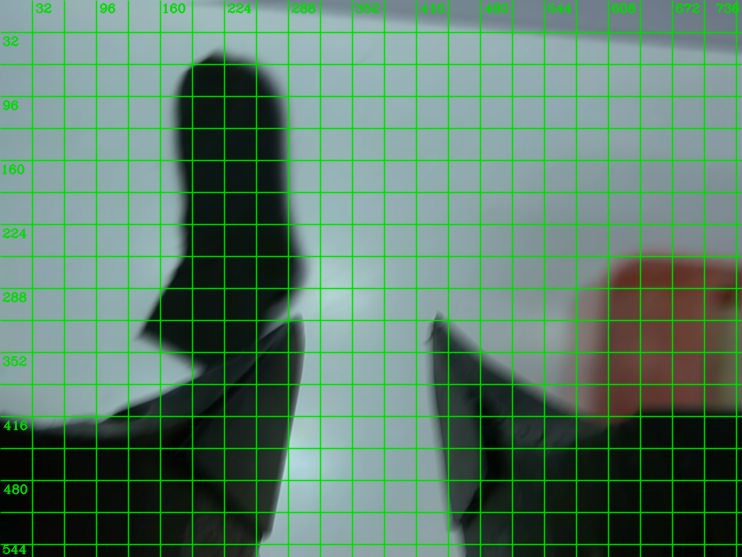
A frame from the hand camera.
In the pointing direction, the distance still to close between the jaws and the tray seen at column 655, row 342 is 8 centimeters.
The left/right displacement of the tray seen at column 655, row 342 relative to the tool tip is 19 centimeters right.
